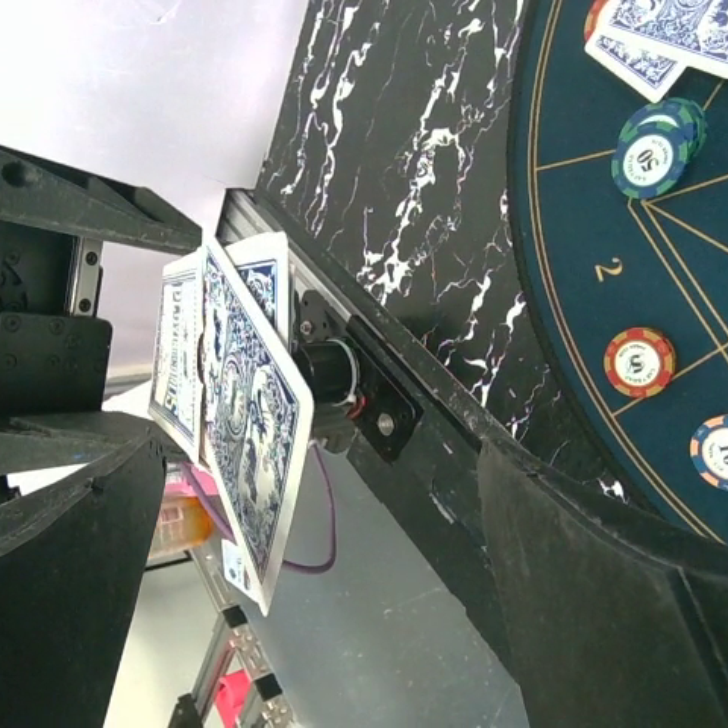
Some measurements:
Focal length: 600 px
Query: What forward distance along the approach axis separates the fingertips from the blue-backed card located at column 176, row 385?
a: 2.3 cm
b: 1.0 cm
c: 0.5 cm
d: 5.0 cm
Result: d
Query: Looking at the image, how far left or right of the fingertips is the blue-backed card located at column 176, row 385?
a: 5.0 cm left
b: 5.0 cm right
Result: a
